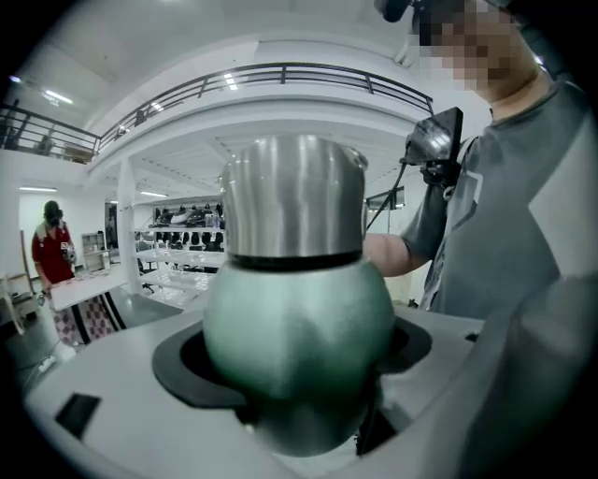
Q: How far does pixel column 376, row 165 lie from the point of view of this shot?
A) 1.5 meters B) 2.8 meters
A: B
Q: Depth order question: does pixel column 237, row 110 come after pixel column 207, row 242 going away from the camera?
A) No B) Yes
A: A
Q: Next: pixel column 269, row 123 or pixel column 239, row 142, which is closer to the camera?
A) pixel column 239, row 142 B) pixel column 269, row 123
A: B
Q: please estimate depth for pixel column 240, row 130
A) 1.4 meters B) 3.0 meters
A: A
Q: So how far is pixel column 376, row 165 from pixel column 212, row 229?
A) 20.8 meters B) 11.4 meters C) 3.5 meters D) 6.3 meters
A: C
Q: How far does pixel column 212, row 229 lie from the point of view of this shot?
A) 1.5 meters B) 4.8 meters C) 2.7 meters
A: A
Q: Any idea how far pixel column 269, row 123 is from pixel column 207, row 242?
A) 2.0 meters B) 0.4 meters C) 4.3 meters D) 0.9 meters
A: A
